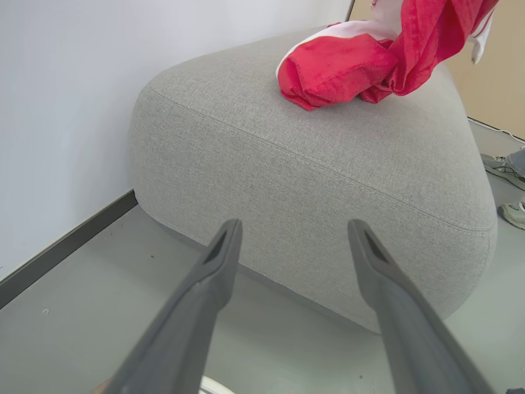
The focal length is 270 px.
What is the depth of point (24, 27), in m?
0.27
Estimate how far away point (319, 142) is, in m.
0.31
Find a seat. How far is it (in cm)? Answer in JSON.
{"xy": [305, 163], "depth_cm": 30.5}
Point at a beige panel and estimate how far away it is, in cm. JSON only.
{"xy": [524, 64], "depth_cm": 128.8}
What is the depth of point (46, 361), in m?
0.35
